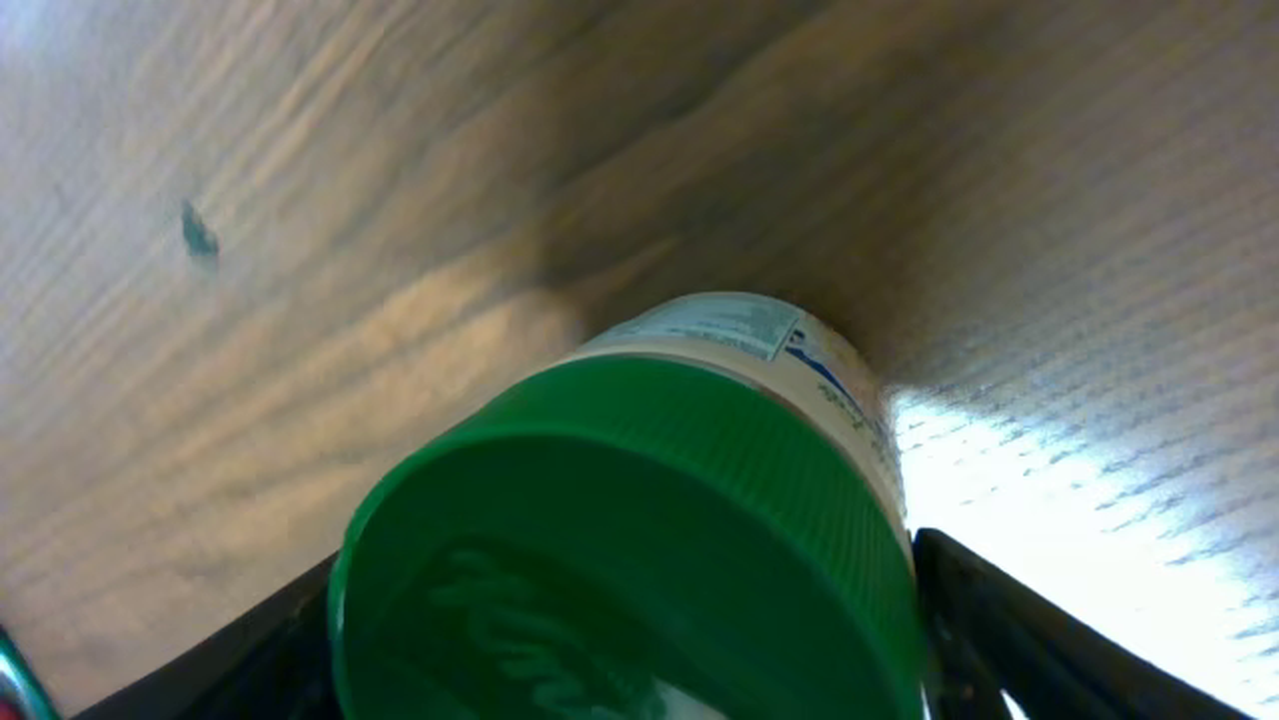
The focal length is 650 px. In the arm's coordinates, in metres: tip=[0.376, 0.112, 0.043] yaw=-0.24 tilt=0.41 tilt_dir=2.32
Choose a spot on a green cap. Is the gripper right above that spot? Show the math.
Green cap: pixel (628, 537)
Spot straight below the gripper: (632, 595)
Gap right in the picture ~ 0.010 m
Gap up in the picture ~ 0.024 m
Picture right, in the arm's axes = (cos(yaw), sin(yaw)) = (cos(-0.24), sin(-0.24)) = (0.971, -0.238)
Picture up, in the arm's axes = (-sin(yaw), cos(yaw)) = (0.238, 0.971)
Move = gap right * picture right + gap up * picture up = 0.010 * (0.971, -0.238) + 0.024 * (0.238, 0.971) = (0.015, 0.021) m
Target = tip + move = (0.376, 0.112) + (0.015, 0.021) = (0.391, 0.133) m
Length of the move = sqrt(0.015**2 + 0.021**2) = 0.026 m
Lined up (within 0.02 m)? 0.026 >= 0.02, so no
